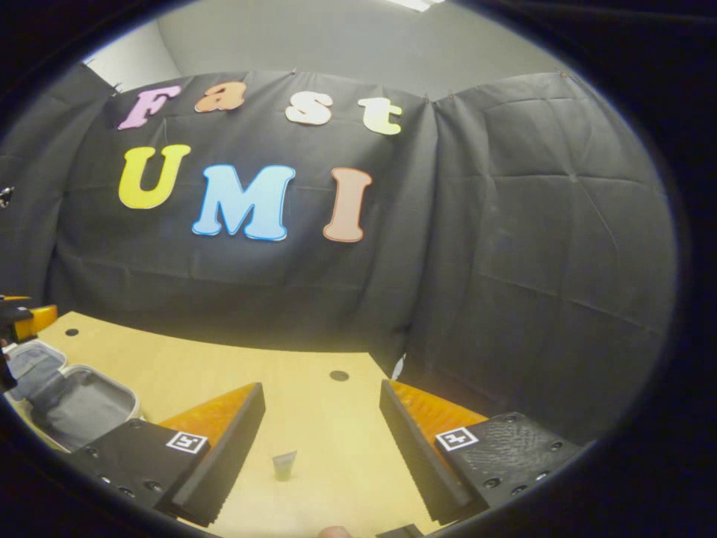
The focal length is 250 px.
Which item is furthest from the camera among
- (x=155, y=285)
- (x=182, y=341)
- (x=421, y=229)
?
(x=421, y=229)

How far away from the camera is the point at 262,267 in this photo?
29.82 inches

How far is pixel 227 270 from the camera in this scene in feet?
2.346

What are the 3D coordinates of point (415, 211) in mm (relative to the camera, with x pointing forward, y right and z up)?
(901, 233, 259)

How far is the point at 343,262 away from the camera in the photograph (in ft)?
2.805

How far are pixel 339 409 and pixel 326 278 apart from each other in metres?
0.518

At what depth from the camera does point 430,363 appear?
0.771m

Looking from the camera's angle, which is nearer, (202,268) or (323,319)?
(202,268)

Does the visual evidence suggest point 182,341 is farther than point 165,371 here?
Yes

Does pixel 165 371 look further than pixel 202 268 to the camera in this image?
No

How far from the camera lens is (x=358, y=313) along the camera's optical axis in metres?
0.893

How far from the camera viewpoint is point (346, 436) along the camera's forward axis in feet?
1.137

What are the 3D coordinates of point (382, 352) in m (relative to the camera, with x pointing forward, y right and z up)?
(0.928, 0.110, -0.390)

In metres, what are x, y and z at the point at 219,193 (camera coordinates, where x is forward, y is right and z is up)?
(0.689, -0.475, 0.308)

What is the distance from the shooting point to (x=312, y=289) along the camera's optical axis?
2.699ft

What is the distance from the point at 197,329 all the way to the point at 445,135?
1.372 meters

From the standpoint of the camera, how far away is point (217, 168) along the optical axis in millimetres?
677

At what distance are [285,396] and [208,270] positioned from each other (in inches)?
21.29

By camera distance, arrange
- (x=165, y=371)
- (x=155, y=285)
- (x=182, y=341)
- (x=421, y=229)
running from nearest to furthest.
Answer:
(x=165, y=371), (x=182, y=341), (x=155, y=285), (x=421, y=229)

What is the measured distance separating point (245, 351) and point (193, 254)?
1.387ft

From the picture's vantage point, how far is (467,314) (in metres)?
0.703

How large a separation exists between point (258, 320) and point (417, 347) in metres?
0.607

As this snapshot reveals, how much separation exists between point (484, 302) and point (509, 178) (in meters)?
0.466
